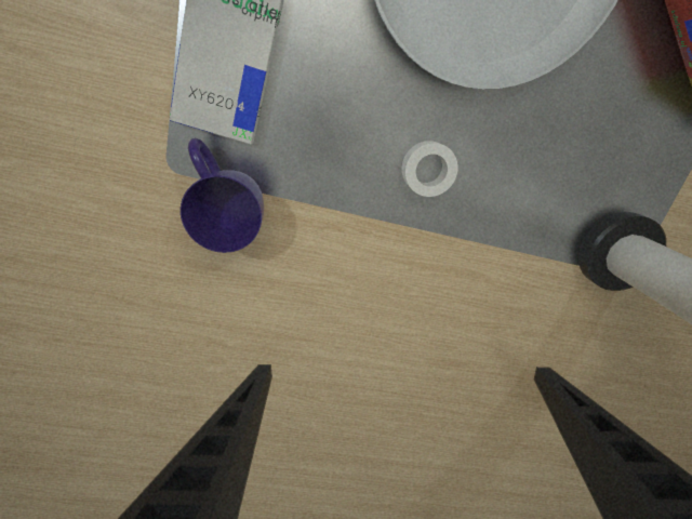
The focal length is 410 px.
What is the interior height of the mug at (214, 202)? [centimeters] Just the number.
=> 5.3
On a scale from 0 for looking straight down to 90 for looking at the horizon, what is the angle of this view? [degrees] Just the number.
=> 23
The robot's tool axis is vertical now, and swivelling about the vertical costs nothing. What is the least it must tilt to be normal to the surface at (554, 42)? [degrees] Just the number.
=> 29
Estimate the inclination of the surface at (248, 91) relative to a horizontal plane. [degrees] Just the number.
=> 0
